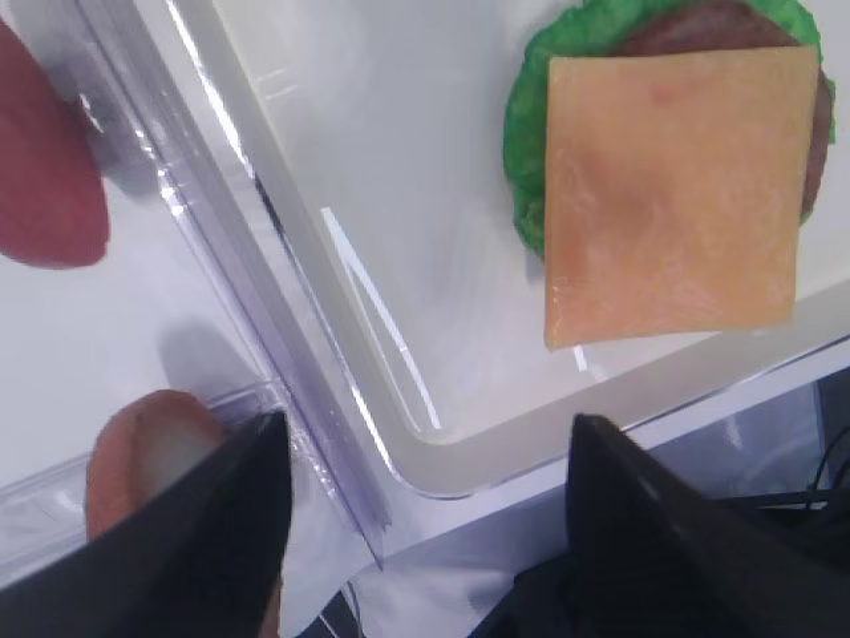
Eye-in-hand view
Relative to the gripper, the cheese is on the right.
Lining my fingers up with the lettuce takes a sideways move of 52 millimetres to the right.
Per the wrist feed, pointing the jaws at the lettuce needs a move up.
In the tool frame, the up-or-down offset from the tool line to the cheese is 36 millimetres up.
